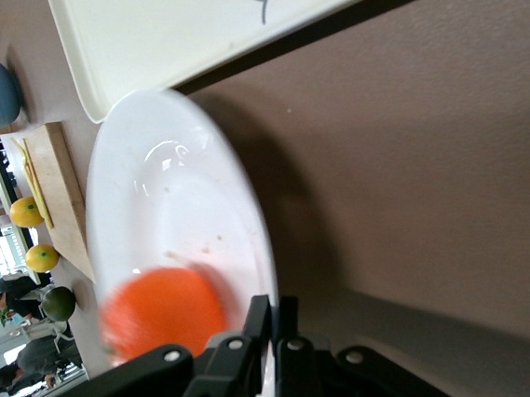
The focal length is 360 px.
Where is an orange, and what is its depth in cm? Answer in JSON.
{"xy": [169, 305], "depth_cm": 20.4}
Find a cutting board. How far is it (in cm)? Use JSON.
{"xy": [47, 144], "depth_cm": 50.3}
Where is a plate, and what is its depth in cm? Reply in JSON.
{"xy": [172, 202], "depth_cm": 24.0}
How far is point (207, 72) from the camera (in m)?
0.182
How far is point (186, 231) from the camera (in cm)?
23.9
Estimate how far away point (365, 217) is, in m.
0.144
